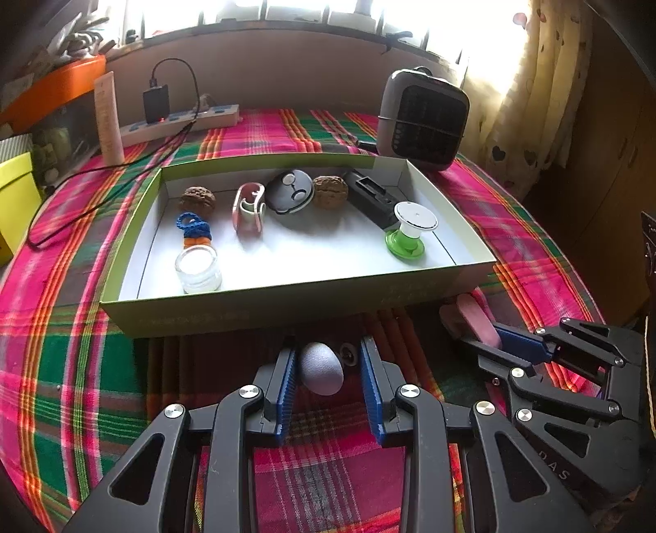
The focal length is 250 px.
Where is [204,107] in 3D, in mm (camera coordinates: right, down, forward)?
(-219, -304, 334)

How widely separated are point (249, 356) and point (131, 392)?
74 mm

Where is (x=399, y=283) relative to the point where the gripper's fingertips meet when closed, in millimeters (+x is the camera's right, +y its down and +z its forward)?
(39, -32, 1)

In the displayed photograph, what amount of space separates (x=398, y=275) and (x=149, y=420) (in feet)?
0.500

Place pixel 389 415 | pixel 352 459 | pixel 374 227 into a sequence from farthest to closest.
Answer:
pixel 374 227
pixel 352 459
pixel 389 415

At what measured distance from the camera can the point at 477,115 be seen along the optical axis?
547 mm

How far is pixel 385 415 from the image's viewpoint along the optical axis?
0.072 metres

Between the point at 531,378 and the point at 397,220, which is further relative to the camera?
the point at 397,220

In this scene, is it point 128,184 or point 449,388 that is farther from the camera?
point 128,184

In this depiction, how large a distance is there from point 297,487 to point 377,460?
4.1 centimetres

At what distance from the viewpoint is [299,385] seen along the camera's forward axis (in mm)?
119

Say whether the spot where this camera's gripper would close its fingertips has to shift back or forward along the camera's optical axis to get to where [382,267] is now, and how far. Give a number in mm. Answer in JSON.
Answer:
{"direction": "forward", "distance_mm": 47}

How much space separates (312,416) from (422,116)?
32.4cm

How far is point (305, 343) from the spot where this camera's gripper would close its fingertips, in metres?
0.012

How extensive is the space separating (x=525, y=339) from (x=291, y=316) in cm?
13.9

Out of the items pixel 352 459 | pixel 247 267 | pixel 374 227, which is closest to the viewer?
pixel 352 459

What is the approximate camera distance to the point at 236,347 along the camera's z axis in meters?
0.126

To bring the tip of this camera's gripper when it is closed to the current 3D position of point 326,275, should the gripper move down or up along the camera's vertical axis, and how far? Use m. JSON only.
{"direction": "up", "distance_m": 0.036}

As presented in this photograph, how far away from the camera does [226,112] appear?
32.6 cm

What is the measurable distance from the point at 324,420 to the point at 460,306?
10.0 centimetres

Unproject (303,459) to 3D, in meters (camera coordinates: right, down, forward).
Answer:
(-0.011, 0.084, 0.095)

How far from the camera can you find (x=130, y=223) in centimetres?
12.3

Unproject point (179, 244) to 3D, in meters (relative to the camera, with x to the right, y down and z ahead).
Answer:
(-0.110, -0.025, 0.163)

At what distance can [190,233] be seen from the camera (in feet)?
0.491

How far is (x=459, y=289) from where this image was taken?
0.161m

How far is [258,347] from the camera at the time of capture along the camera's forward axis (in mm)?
128

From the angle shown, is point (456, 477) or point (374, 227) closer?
point (456, 477)
